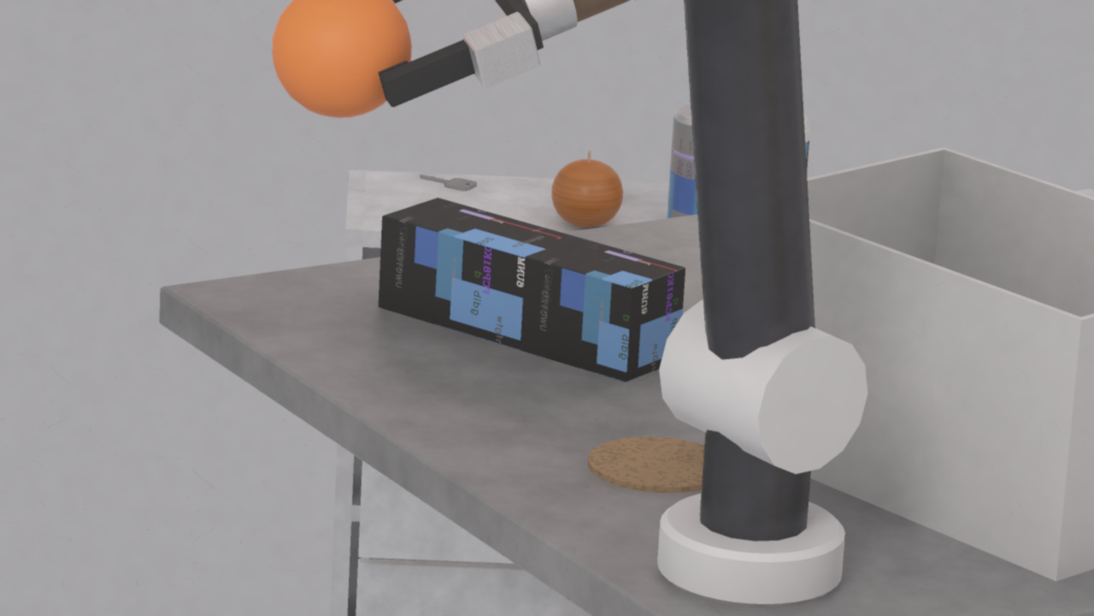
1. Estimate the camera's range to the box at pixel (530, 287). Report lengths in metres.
3.05 meters
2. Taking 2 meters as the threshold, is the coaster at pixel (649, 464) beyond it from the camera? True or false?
true
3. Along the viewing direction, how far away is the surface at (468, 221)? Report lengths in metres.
3.12 meters
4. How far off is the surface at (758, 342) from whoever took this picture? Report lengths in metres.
2.61 meters
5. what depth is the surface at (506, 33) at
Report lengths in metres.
2.36 meters
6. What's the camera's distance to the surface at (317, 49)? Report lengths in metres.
2.35 meters
